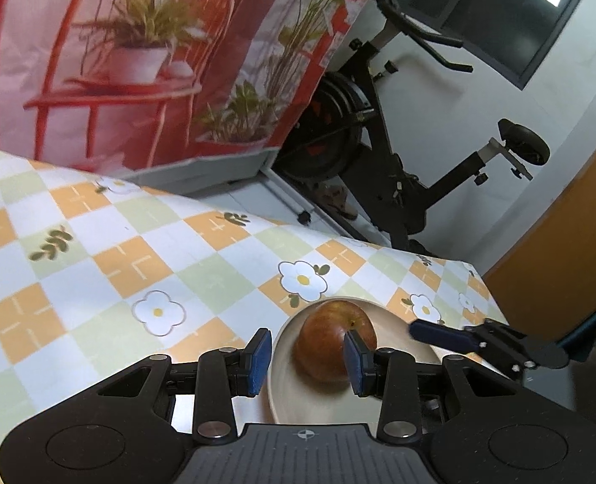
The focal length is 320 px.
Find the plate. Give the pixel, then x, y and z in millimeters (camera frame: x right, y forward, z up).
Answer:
(282,399), at (-12, 208, -113)

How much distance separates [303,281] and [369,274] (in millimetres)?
104

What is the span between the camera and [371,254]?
43.1cm

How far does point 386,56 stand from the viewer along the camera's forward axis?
1.23 meters

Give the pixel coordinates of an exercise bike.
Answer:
(398, 154)

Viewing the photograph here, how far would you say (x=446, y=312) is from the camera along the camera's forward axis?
1.325ft

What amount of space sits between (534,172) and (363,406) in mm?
1298

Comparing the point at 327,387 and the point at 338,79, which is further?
the point at 338,79

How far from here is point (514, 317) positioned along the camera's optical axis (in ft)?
2.40

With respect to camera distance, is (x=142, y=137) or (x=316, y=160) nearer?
(x=142, y=137)

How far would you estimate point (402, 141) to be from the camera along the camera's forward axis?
131.7cm

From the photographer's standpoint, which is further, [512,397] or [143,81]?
[143,81]

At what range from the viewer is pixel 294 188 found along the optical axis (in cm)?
134.4

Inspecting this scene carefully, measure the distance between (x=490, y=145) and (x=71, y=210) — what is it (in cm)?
112.3

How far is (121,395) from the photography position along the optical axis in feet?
0.24

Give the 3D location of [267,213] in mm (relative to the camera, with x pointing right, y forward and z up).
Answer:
(-119, 1236, 111)

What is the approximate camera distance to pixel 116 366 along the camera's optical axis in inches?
7.09

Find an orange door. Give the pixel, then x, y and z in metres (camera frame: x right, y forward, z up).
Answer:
(567, 251), at (0.695, 0.597, -0.011)

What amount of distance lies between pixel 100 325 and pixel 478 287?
0.58 metres

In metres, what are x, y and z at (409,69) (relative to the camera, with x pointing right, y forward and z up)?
(0.486, 1.198, 0.778)
